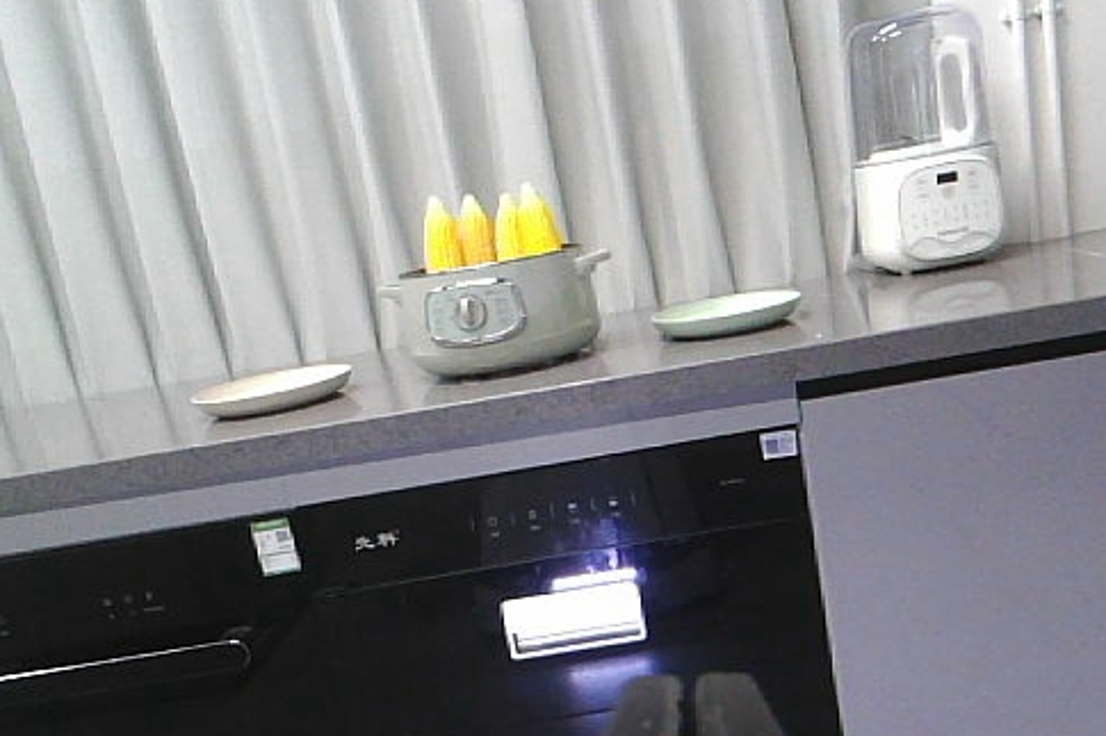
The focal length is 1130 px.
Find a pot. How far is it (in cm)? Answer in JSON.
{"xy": [511, 313], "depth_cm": 134.4}
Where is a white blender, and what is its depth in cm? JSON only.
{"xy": [926, 169], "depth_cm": 161.3}
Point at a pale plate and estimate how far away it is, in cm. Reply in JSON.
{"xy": [263, 393], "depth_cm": 138.9}
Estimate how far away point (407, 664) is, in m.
1.35
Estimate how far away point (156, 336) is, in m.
1.90
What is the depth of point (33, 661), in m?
1.34
